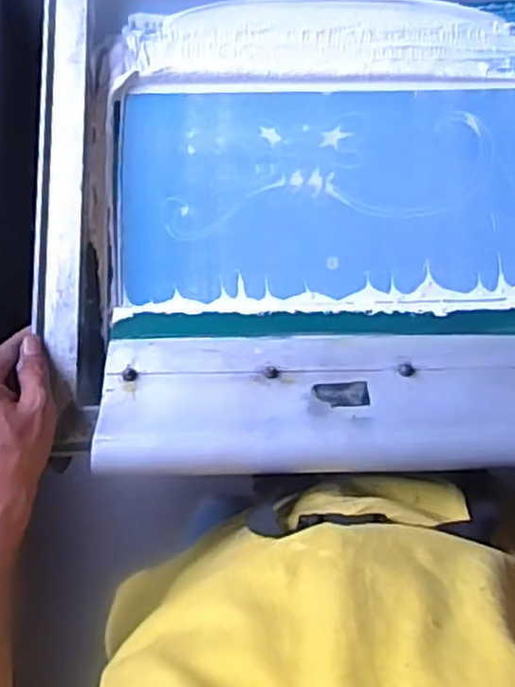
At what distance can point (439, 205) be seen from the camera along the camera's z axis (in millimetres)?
564

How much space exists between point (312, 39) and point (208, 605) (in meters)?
0.430

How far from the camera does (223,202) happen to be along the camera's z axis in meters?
0.574

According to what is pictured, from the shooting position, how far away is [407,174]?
1.858ft

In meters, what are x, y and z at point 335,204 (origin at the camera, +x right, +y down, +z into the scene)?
(0.065, -0.117, 0.570)

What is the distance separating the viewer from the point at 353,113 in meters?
0.569

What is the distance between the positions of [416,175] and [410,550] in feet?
0.986

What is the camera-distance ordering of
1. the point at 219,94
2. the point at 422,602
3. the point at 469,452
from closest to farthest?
the point at 422,602 → the point at 469,452 → the point at 219,94

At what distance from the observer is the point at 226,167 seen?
0.573m

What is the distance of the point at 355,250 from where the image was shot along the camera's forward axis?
56.9cm

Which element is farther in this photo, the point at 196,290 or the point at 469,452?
the point at 196,290

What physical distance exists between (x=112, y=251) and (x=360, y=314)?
20.6cm

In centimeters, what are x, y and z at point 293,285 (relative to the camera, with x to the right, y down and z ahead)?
(3.1, -5.1, 57.1)

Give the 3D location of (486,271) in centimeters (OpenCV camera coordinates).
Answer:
(18.7, -6.1, 56.0)

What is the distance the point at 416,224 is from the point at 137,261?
0.752ft

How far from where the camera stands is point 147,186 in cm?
57.5

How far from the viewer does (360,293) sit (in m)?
0.567

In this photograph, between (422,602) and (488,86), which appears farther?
(488,86)

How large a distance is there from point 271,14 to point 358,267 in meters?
0.227

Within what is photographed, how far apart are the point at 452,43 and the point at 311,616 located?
44.9cm

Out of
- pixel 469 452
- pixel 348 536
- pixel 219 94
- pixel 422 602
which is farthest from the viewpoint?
pixel 219 94

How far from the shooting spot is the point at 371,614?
0.355m

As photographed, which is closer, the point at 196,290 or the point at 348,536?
the point at 348,536
